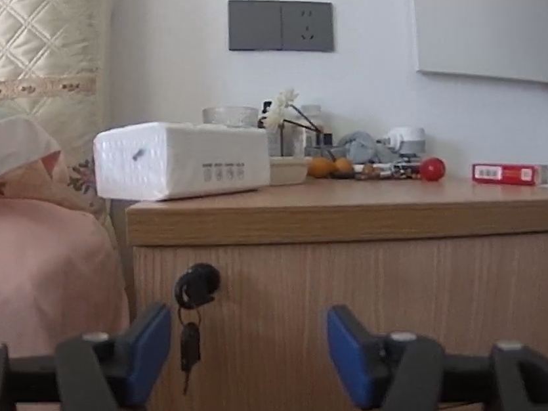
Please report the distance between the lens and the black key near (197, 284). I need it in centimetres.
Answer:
approximately 30.9 cm
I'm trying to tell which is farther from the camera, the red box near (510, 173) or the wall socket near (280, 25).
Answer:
the wall socket
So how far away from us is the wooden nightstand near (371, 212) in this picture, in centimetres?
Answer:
approximately 32.2 cm
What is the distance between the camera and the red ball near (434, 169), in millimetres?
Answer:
approximately 560 mm
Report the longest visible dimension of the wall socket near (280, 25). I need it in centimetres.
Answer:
approximately 17.4 cm
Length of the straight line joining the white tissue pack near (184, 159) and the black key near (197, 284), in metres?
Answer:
approximately 0.101 m
